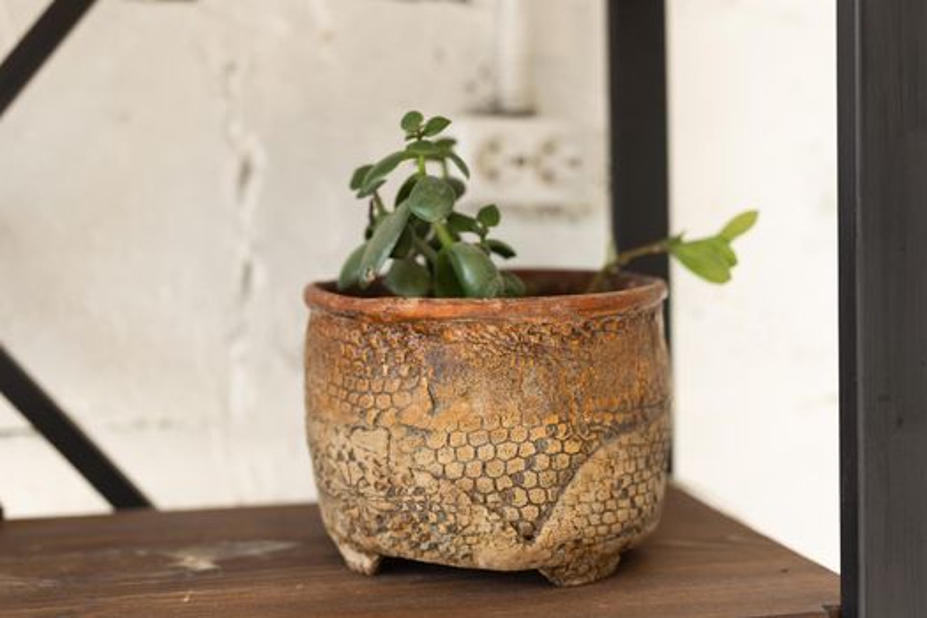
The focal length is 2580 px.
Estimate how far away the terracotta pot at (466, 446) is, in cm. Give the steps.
Opposite edges: (304, 426), (670, 426)
Physical size ≈ 13.9 cm
Size in pixels = 670 - 304 = 366 px
Distance from the camera = focal length * physical size / size in pixels = 2580 * 13.9 / 366 = 98.0 cm
